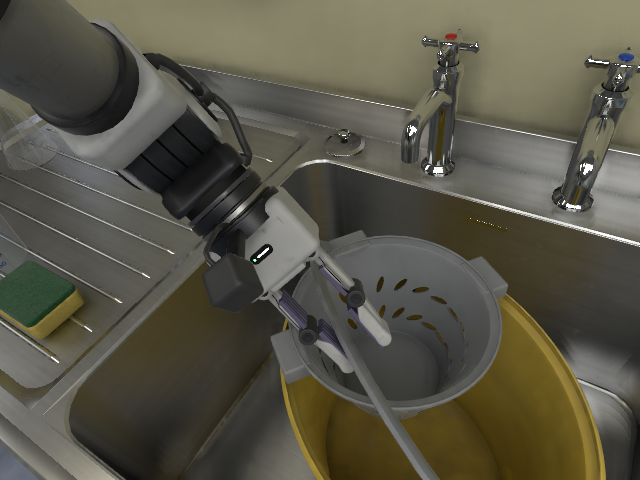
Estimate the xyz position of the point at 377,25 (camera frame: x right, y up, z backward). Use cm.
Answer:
(8.0, 29.7, -62.5)

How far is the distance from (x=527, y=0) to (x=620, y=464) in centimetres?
61.1

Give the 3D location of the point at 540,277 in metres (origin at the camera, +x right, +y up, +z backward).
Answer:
(0.304, -0.052, -0.623)

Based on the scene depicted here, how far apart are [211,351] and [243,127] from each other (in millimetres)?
396

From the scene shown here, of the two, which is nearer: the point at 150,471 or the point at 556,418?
the point at 556,418

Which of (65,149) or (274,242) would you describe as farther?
(65,149)

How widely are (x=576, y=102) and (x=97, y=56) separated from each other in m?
0.548

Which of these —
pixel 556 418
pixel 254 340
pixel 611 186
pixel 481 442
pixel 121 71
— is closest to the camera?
pixel 121 71

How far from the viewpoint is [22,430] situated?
1.418ft

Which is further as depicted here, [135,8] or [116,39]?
[135,8]

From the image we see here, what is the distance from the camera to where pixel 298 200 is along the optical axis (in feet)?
2.382

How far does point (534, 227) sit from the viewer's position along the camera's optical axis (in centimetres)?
57.9

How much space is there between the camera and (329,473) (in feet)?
2.092

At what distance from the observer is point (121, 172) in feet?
0.969

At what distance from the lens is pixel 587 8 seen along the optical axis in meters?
0.487

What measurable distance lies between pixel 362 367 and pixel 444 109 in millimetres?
374

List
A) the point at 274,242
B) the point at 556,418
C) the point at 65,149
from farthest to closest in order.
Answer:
the point at 65,149, the point at 556,418, the point at 274,242

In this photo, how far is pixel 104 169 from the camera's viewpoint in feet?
2.460

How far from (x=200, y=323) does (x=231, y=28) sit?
0.497 m

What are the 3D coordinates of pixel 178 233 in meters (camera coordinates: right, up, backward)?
(-0.195, 0.009, -0.622)

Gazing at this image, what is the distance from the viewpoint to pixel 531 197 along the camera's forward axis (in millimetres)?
594

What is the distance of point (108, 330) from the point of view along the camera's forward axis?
20.14 inches

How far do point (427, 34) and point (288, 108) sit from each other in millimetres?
280
